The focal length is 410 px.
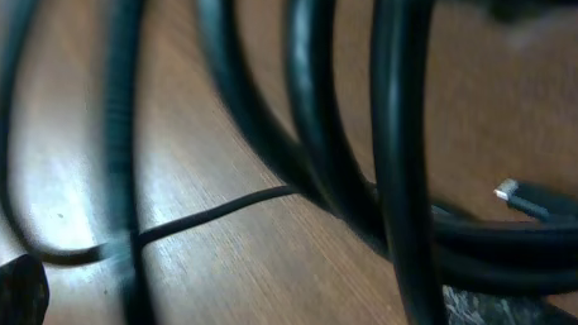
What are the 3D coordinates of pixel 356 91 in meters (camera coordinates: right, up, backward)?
(0.043, 0.046, -0.271)

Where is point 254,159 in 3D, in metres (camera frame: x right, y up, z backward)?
(-0.024, 0.002, -0.287)

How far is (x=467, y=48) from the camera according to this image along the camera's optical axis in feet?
0.812

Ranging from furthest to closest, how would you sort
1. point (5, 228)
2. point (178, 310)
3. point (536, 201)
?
point (5, 228) > point (178, 310) > point (536, 201)

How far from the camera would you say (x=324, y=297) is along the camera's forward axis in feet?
0.781

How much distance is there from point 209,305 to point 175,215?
7.2 centimetres

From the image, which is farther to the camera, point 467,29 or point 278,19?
point 278,19

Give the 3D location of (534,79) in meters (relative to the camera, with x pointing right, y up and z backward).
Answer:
(0.129, 0.044, -0.227)

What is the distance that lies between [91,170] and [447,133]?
299 millimetres

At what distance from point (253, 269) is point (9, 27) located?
55.9 cm

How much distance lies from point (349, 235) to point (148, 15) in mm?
307

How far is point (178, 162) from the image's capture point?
320 mm

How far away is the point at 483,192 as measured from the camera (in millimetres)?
220

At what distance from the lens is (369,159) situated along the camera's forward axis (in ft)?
0.827

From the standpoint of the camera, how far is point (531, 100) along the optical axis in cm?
22.4

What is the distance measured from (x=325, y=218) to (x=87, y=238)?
0.213 meters

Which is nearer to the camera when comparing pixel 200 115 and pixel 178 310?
pixel 178 310

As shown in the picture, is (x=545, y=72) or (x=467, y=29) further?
(x=467, y=29)

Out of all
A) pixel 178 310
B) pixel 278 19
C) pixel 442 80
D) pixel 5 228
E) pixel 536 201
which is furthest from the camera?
pixel 5 228

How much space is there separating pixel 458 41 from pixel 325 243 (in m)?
0.144

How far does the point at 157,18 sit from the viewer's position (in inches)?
15.53

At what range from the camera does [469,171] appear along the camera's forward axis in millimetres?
226

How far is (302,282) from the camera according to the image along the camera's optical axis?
0.246 metres
